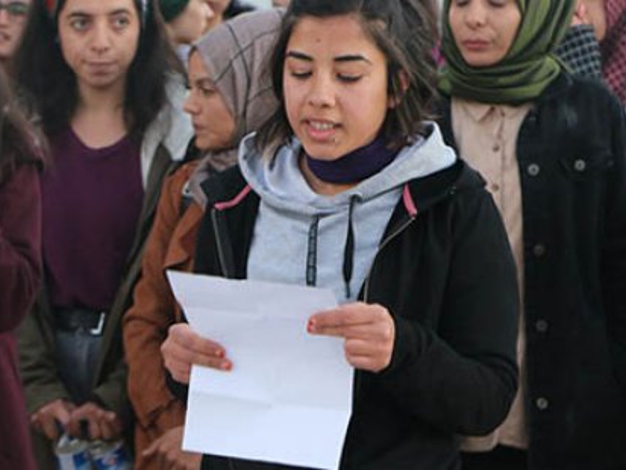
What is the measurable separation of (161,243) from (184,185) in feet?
0.56

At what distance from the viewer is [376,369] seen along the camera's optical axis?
237 centimetres

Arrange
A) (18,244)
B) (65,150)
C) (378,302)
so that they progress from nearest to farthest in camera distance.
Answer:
(378,302), (18,244), (65,150)

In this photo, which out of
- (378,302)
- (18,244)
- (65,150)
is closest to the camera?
(378,302)

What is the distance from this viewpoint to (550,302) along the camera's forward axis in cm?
353

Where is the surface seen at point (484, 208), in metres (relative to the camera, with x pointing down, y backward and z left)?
(-0.05, -2.60, -0.32)

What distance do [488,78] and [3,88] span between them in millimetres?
1223

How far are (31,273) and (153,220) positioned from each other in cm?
94

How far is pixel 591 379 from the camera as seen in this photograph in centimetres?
356

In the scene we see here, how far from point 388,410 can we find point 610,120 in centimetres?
136

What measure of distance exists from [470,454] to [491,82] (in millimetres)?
943

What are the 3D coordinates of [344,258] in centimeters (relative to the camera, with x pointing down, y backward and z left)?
(4, -258, -6)

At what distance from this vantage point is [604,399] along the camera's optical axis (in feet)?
11.7

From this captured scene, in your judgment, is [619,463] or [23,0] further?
[23,0]

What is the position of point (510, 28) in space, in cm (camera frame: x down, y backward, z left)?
(-53, -363, -51)

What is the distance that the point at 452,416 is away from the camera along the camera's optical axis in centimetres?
249

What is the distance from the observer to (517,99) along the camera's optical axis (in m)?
3.59

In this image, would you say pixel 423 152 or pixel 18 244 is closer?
pixel 423 152

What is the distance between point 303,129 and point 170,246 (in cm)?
112

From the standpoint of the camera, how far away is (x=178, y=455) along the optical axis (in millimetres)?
3539

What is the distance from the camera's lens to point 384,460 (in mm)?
2534

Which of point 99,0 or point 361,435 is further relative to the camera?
point 99,0

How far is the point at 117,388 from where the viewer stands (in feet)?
13.0
